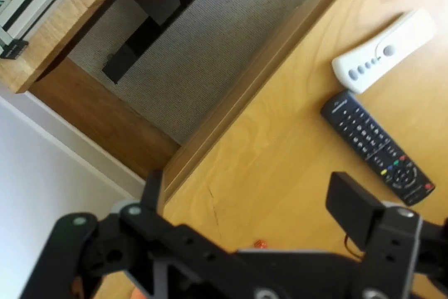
How much distance separates the camera from the black remote? 433mm.
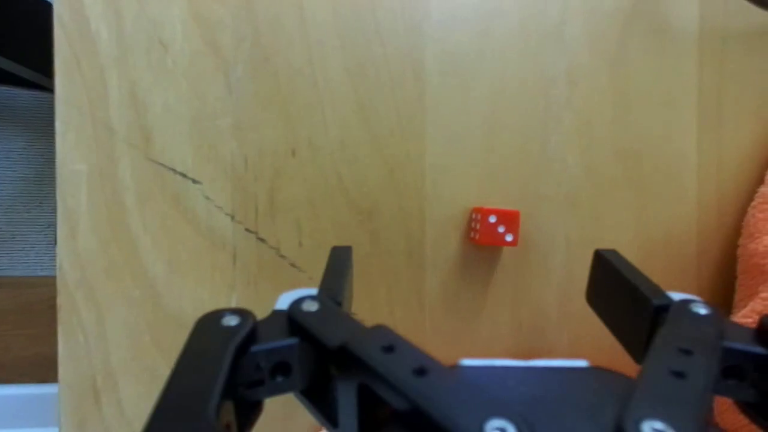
How much distance separates the camera from the red die? 175mm.
